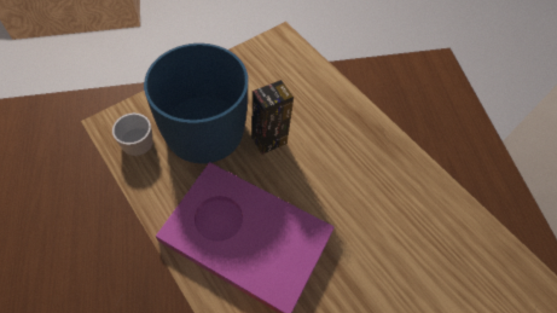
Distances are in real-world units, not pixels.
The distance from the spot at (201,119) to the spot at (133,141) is 0.074 m.
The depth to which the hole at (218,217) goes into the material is 0.009 m.
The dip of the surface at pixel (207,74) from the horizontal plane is 87 degrees.
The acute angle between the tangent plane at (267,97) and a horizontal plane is 0 degrees.
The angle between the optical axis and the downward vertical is 31 degrees.
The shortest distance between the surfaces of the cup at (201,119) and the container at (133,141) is 0.007 m.
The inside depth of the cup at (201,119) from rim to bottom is 0.071 m.
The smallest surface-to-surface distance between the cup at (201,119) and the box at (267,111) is 0.004 m.
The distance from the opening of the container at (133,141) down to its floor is 0.022 m.
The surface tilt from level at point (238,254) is 0 degrees.
